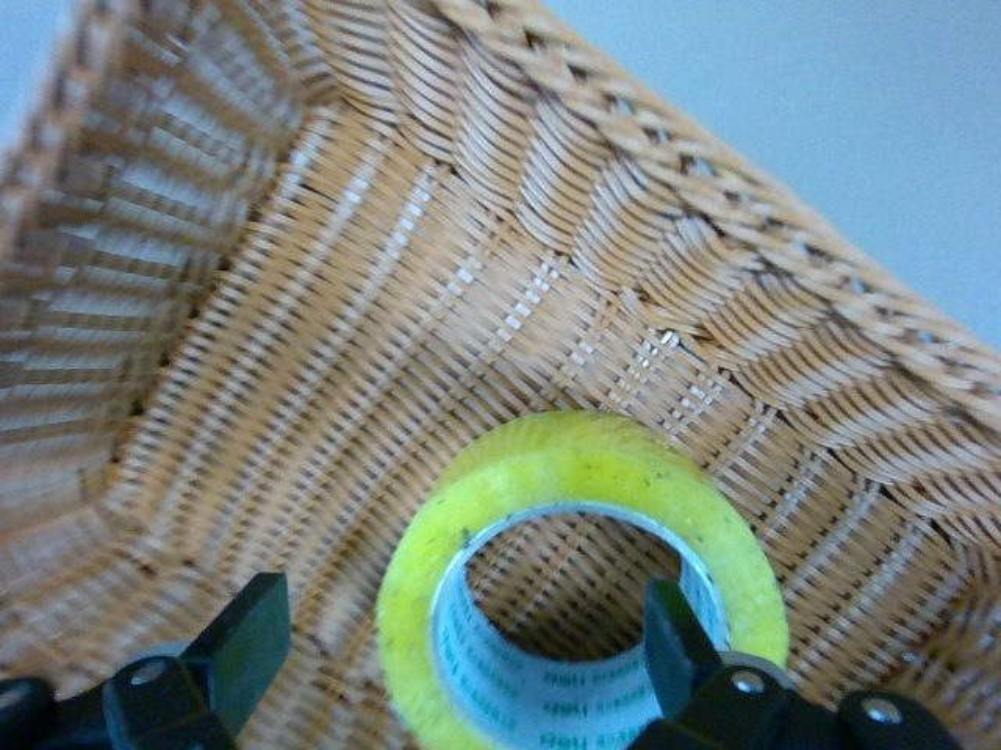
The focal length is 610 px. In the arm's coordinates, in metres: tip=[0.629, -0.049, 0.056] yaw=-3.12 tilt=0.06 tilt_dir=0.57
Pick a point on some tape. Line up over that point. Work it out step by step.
Tape: pixel (582, 586)
Spot straight below the gripper: (484, 537)
Error right in the image ~ 0.036 m
Error up in the image ~ -0.019 m
Image right, in the arm's axes = (cos(yaw), sin(yaw)) = (cos(-3.12), sin(-3.12)) = (-1.000, -0.022)
Image up, in the arm's axes = (-sin(yaw), cos(yaw)) = (0.022, -1.000)
Move = error right * image right + error up * image up = 0.036 * (-1.000, -0.022) + (-0.019) * (0.022, -1.000) = (-0.036, 0.018) m
Target = tip + move = (0.629, -0.049) + (-0.036, 0.018) = (0.593, -0.031) m
Distance to move = sqrt((-0.036)**2 + 0.018**2) = 0.040 m
Lined up before the move (within 0.02 m)? 0.040 >= 0.02, so no
